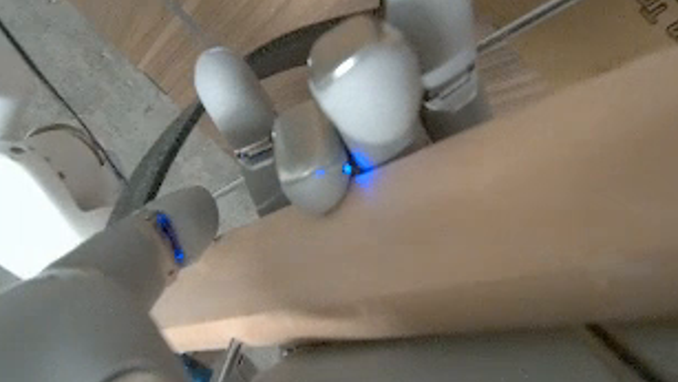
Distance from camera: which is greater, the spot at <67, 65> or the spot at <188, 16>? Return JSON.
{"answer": "spot at <67, 65>"}
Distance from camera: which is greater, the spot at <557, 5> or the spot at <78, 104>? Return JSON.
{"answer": "spot at <78, 104>"}
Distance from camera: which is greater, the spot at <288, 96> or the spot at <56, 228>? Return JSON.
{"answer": "spot at <288, 96>"}
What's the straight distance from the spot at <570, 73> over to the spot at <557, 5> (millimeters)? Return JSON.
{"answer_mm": 49}
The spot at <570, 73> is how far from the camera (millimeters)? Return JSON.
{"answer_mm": 275}
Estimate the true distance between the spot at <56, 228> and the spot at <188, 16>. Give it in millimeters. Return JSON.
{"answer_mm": 359}
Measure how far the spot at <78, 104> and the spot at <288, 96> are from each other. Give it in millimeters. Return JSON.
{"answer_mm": 347}
